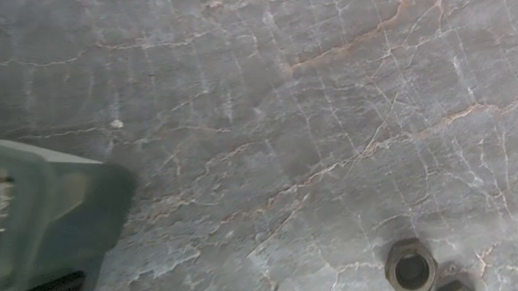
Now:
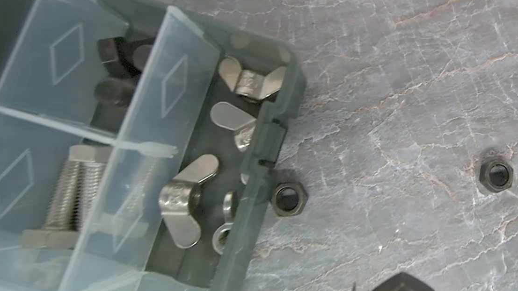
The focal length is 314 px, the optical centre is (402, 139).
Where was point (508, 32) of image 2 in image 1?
[475, 70]
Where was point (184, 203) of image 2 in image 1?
out of view
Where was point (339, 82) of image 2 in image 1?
[199, 173]
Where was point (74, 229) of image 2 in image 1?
out of view
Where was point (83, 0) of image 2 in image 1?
out of view
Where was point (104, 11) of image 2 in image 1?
out of view
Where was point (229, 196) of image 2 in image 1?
out of view
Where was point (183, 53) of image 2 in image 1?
out of view
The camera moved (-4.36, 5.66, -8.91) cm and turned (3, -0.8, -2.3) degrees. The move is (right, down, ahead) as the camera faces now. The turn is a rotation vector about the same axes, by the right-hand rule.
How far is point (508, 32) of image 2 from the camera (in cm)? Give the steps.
In image 1: (475, 70)
Lens distortion: small, but non-square pixels can throw off triangulation
Estimated depth ≈ 24.7 cm
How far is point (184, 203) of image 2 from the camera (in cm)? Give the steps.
In image 1: out of view, so can't triangulate
Estimated depth ≈ 19.2 cm
